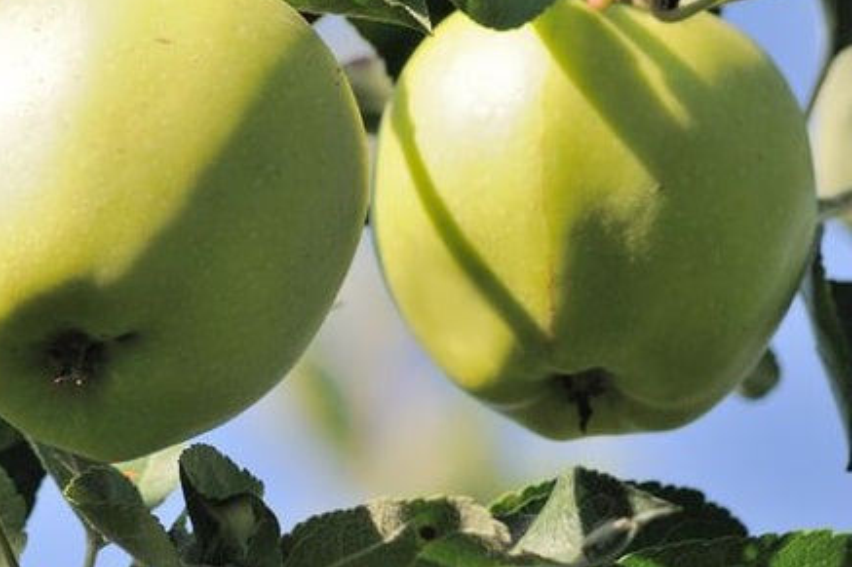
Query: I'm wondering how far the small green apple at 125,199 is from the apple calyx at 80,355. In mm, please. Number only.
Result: 28
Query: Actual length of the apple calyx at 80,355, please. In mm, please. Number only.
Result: 13
